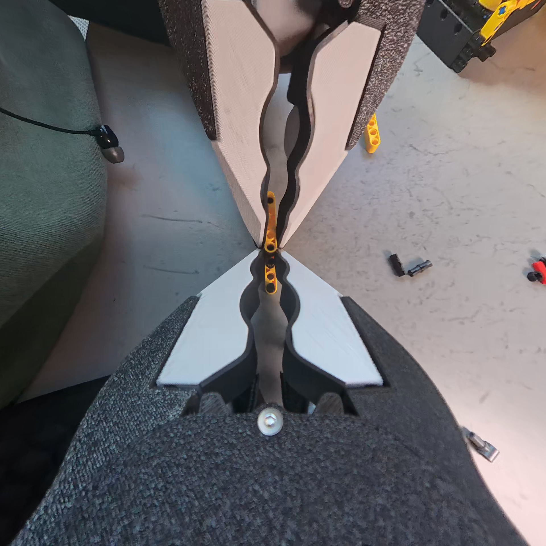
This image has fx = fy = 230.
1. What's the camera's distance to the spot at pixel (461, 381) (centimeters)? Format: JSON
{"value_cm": 14.7}
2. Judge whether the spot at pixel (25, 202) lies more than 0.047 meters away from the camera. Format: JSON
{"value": true}
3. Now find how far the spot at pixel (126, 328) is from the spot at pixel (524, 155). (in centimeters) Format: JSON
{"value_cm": 31.8}
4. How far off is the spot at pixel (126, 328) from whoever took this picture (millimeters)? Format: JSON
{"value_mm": 149}
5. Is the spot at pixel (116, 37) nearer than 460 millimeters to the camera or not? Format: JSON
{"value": true}
